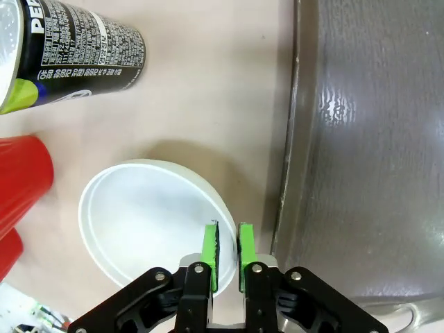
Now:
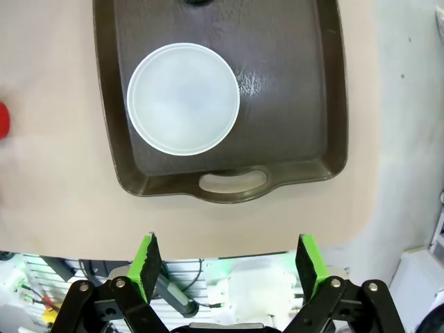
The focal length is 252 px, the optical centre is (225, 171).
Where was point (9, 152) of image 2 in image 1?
[51, 217]
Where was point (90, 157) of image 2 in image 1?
hidden
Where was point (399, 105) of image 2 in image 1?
out of view
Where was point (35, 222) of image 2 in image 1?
[87, 302]
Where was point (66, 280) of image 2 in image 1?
hidden
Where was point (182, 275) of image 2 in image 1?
out of view
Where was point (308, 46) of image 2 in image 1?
out of view
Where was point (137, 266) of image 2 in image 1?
on the gripper
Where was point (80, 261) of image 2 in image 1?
hidden
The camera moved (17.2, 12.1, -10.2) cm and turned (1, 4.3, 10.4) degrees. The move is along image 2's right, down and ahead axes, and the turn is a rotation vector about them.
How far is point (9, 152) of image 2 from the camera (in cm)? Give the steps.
In image 1: (51, 217)
Lens distortion: too large to triangulate
Estimated depth: about 31.2 cm
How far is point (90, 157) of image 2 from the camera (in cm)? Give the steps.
In image 1: hidden, so can't triangulate
Estimated depth: about 31.6 cm
